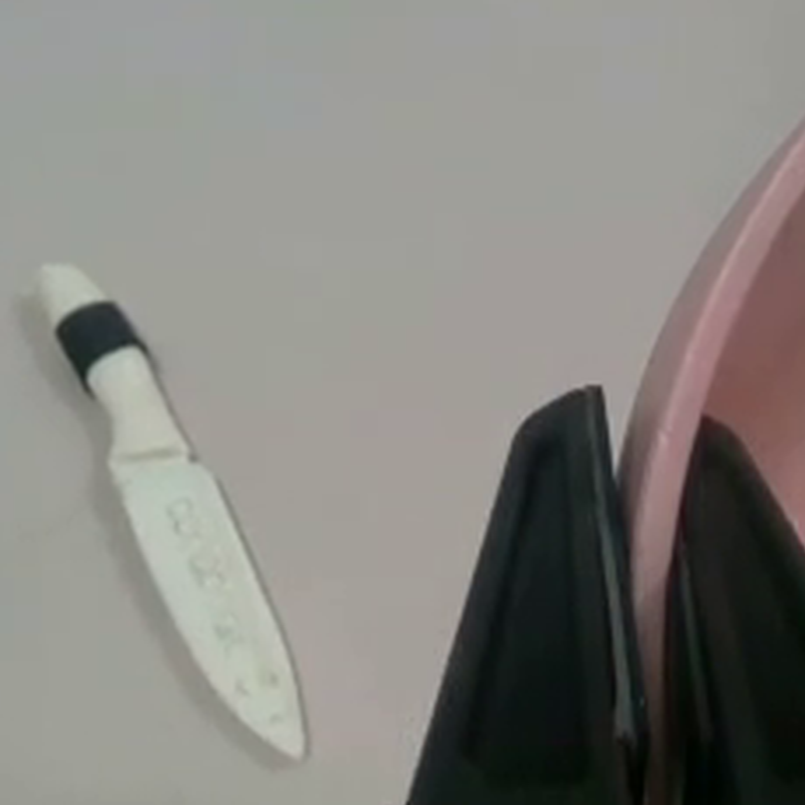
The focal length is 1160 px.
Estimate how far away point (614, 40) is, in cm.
61.1
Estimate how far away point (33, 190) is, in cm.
45.0
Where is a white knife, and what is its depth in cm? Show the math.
Position in the image: (176, 502)
Edges: (135, 527), (222, 491)
Span in the image = sqrt((222 - 135)^2 + (527 - 491)^2) = 94 px
Real span: about 2.6 cm
Distance from the camera = focal length * real span / span in the image = 1160 * 2.6 / 94 = 32.1 cm
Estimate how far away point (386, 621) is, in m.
0.328
